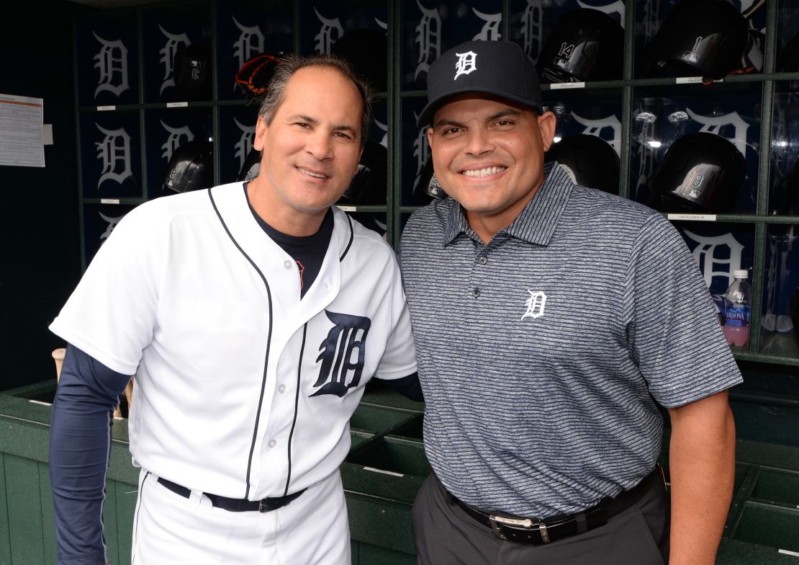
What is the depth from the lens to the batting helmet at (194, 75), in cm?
329.7
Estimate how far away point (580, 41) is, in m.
2.57
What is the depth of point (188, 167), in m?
3.28
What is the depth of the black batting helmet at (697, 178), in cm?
244.7
